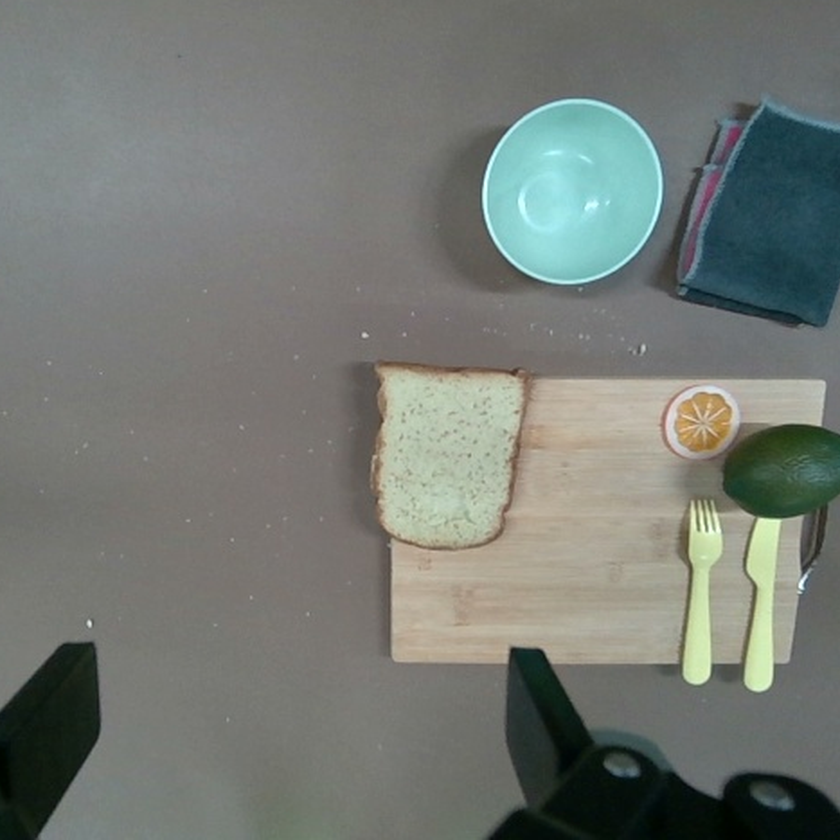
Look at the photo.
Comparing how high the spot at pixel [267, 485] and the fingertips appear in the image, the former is higher.
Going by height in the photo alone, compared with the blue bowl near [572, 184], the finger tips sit lower.
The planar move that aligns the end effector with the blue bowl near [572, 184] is 17 cm to the right and 18 cm up.
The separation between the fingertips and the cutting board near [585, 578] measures 45 cm.
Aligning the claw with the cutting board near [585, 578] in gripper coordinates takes 20 cm to the right and 12 cm down.
